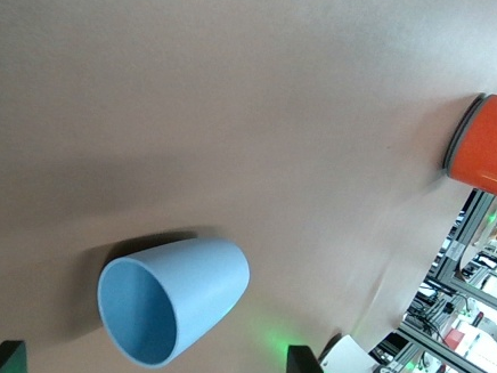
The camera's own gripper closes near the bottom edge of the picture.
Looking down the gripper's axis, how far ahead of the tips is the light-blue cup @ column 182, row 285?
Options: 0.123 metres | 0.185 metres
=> 0.123 metres
